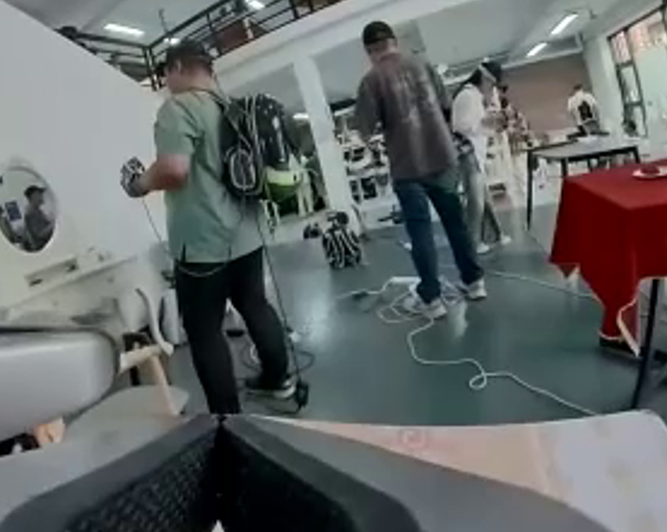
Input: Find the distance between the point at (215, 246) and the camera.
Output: Around 1.30 m.
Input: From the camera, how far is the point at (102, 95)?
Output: 2.31 m from the camera.
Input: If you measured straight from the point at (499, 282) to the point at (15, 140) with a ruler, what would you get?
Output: approx 3.24 m
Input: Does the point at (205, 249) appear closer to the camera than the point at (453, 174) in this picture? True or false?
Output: True.
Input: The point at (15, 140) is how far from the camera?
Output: I'd say 1.62 m.
